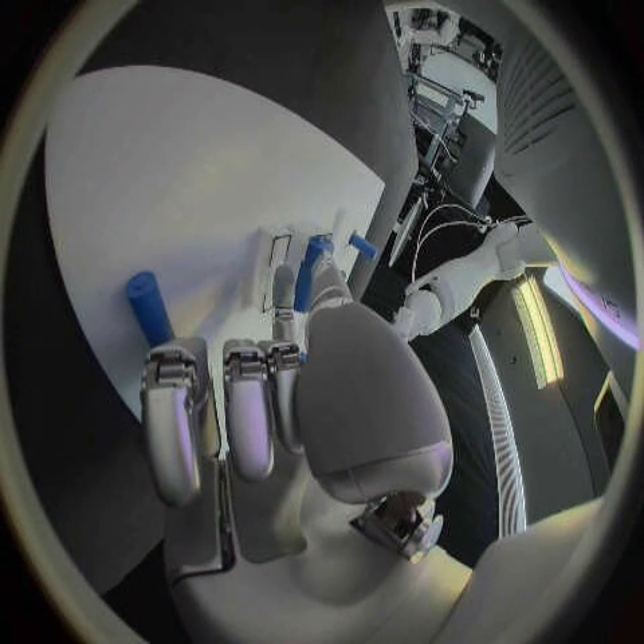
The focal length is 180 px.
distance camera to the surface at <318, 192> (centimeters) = 14.7
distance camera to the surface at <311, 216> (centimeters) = 15.7
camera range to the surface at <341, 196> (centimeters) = 18.3
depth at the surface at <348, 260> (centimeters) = 31.1
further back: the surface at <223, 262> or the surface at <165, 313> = surface at <223, 262>
